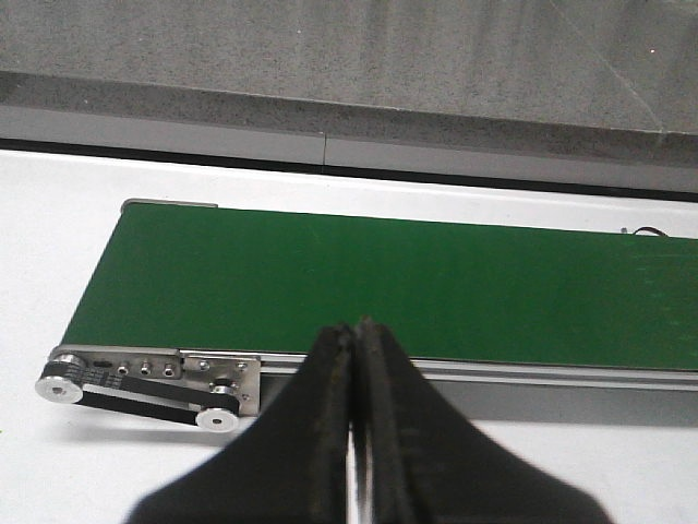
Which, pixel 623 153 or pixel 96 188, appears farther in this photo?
pixel 623 153

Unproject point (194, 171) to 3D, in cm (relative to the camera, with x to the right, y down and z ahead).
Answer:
(-17.8, -7.6, 61.6)

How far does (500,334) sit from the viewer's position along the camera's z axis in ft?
1.270

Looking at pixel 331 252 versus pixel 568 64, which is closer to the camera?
pixel 331 252

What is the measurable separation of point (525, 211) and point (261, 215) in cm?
32.3

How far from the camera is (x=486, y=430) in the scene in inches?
15.99

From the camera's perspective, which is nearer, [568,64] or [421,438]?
[421,438]

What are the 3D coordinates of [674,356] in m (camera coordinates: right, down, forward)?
(0.232, 0.085, 0.386)

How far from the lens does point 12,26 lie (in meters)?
0.638

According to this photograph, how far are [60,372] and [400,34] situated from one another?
617 millimetres

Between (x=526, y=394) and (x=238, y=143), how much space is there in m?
0.401

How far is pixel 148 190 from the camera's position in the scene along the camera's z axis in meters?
0.582

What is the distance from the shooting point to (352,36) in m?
0.730

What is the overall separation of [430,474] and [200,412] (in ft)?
1.052

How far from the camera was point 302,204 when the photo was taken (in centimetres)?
59.0

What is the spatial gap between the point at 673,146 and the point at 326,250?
1.437ft

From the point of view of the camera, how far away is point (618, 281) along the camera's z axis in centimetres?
44.0

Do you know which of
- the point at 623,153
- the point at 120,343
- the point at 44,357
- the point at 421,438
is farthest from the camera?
the point at 623,153

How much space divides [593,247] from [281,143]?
34.6 centimetres

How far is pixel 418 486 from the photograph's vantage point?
0.060m

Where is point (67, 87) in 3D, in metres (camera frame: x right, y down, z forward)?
(-0.295, -0.156, 0.563)

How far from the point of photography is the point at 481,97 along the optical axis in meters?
0.622

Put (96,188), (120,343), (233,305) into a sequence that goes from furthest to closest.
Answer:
(96,188)
(233,305)
(120,343)
